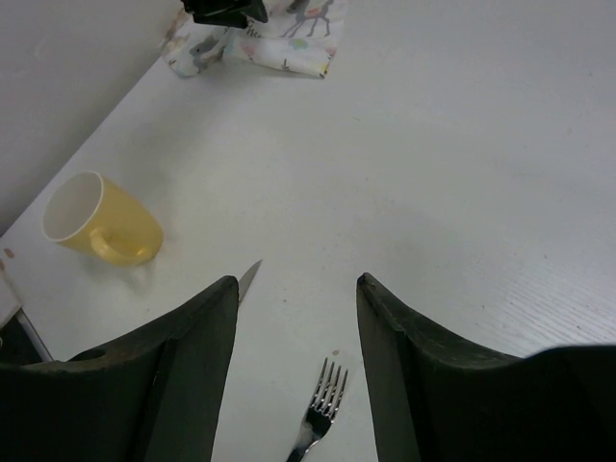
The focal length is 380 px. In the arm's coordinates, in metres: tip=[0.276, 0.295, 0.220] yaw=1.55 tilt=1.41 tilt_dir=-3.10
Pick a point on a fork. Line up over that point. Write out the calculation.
Fork: pixel (321, 413)
Where the gripper would land: (386, 369)
Error right in the picture ≈ -0.056 m
Error up in the picture ≈ -0.030 m
Picture right, in the arm's axes = (cos(yaw), sin(yaw)) = (cos(1.55), sin(1.55)) = (0.021, 1.000)
Picture up, in the arm's axes = (-sin(yaw), cos(yaw)) = (-1.000, 0.021)
Move = error right * picture right + error up * picture up = -0.056 * (0.021, 1.000) + (-0.030) * (-1.000, 0.021) = (0.029, -0.057) m
Goal = tip + move = (0.276, 0.295) + (0.029, -0.057) = (0.305, 0.238) m
Length of the move = sqrt(0.029^2 + (-0.057)^2) = 0.064 m
Lined up already (within 0.02 m)? 0.064 >= 0.02, so no
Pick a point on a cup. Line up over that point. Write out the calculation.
Cup: pixel (92, 217)
Where the gripper would land: (386, 369)
Error right in the picture ≈ -0.243 m
Error up in the picture ≈ 0.135 m
Picture right, in the arm's axes = (cos(yaw), sin(yaw)) = (cos(1.55), sin(1.55)) = (0.021, 1.000)
Picture up, in the arm's axes = (-sin(yaw), cos(yaw)) = (-1.000, 0.021)
Move = error right * picture right + error up * picture up = -0.243 * (0.021, 1.000) + 0.135 * (-1.000, 0.021) = (-0.140, -0.240) m
Goal = tip + move = (0.276, 0.295) + (-0.140, -0.240) = (0.136, 0.055) m
Length of the move = sqrt((-0.140)^2 + (-0.240)^2) = 0.278 m
Lined up already (within 0.02 m)? 0.278 >= 0.02, so no
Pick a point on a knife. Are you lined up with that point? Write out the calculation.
Knife: pixel (246, 279)
Where the gripper would land: (386, 369)
Error right in the picture ≈ -0.131 m
Error up in the picture ≈ 0.096 m
Picture right, in the arm's axes = (cos(yaw), sin(yaw)) = (cos(1.55), sin(1.55)) = (0.021, 1.000)
Picture up, in the arm's axes = (-sin(yaw), cos(yaw)) = (-1.000, 0.021)
Move = error right * picture right + error up * picture up = -0.131 * (0.021, 1.000) + 0.096 * (-1.000, 0.021) = (-0.099, -0.129) m
Goal = tip + move = (0.276, 0.295) + (-0.099, -0.129) = (0.177, 0.166) m
Length of the move = sqrt((-0.099)^2 + (-0.129)^2) = 0.163 m
Lined up (within 0.02 m)? 0.163 >= 0.02, so no
